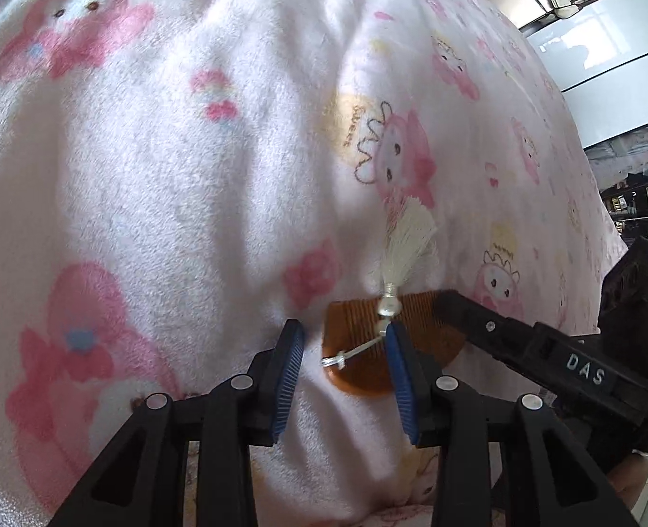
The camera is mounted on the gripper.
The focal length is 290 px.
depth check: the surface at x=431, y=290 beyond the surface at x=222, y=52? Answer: Yes.
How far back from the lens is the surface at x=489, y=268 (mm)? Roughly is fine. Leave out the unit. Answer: 198
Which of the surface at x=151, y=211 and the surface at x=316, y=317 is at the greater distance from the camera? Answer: surface at x=316, y=317
